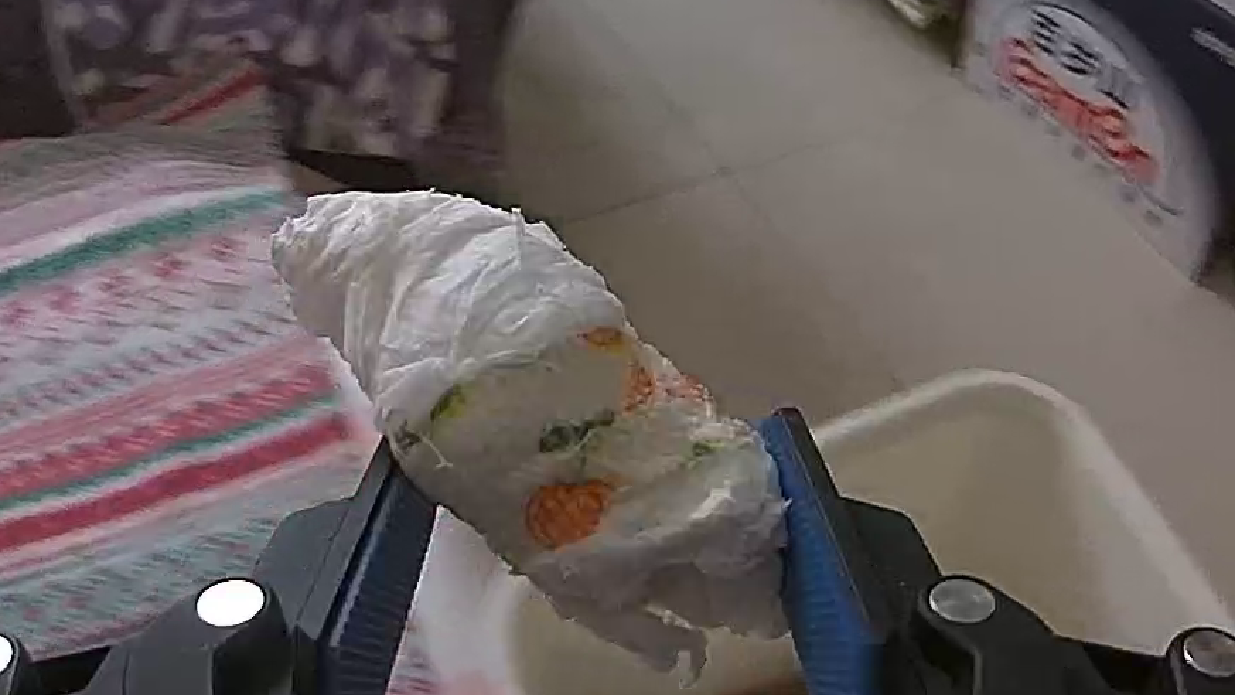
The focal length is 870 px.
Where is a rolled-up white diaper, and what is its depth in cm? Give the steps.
Position in the image: (512, 387)
Edge pixels: (449, 511), (633, 329)
Apparent size = √((633 - 449)² + (511 - 329)²) = 259 px
Actual size ≈ 3.2 cm
Depth = focal length · actual size / apparent size = 870 · 3.2 / 259 = 10.7 cm
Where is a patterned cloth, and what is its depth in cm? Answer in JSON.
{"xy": [17, 387], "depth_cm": 32.3}
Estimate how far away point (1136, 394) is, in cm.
58.7
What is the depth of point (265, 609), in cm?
7.3
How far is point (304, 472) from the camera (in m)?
0.291
